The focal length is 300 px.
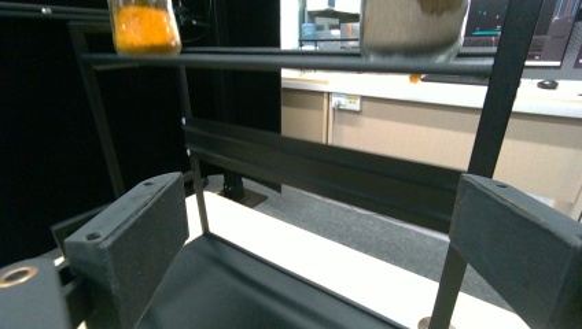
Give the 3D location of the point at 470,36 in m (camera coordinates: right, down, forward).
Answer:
(0.863, -0.618, 1.426)

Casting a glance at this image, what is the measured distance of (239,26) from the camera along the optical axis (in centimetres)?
141.5

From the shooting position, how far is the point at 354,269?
1.389 feet

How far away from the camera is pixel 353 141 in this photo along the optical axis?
154.2 cm

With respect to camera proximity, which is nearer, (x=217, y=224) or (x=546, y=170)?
(x=217, y=224)

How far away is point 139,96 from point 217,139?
3.424 ft

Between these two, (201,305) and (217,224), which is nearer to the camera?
(201,305)

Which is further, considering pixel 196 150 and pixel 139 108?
pixel 139 108

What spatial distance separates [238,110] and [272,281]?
125.6 centimetres

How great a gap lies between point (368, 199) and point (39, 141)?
1087mm

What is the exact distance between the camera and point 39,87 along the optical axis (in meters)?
0.91

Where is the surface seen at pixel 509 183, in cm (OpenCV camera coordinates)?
(85.3, 7.2, 115.3)

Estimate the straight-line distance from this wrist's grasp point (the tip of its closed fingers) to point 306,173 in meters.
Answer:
0.19

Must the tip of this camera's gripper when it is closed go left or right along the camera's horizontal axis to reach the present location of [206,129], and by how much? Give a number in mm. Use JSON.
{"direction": "left", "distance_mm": 112}

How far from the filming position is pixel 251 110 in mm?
1599

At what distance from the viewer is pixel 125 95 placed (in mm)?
1176

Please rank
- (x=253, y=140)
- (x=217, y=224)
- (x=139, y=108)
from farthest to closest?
(x=139, y=108) → (x=217, y=224) → (x=253, y=140)

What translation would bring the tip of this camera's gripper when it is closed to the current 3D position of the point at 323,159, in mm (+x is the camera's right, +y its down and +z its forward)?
(22, -11, 169)

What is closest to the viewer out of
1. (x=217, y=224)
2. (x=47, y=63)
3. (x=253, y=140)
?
(x=253, y=140)

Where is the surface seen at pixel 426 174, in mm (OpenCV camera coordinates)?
(105, 8, 230)

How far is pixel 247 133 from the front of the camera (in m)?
0.33

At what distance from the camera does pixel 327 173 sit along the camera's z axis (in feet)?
0.93

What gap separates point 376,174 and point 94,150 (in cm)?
111.9

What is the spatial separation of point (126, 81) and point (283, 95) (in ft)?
2.76

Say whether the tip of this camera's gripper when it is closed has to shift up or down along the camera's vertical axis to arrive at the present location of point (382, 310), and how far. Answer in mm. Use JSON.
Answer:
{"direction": "down", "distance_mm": 170}

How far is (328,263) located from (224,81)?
118.2cm

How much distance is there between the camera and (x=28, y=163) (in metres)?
0.91
